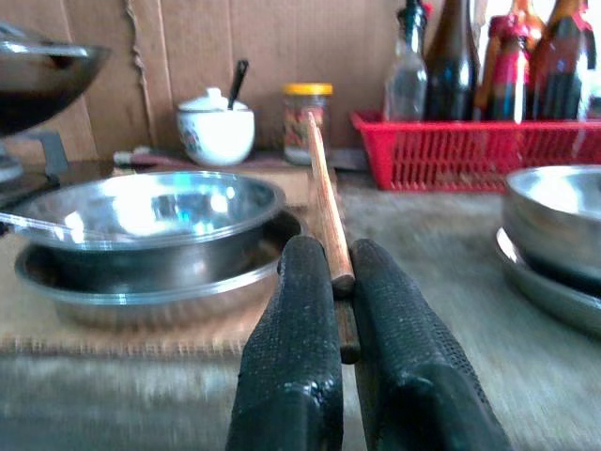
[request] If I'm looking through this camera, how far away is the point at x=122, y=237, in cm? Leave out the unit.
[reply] 27.5
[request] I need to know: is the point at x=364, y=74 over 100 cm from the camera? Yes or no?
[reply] no
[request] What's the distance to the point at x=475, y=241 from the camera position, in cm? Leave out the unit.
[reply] 32.0
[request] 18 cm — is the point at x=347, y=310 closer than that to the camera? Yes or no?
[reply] yes
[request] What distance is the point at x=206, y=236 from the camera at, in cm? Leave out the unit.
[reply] 18.8
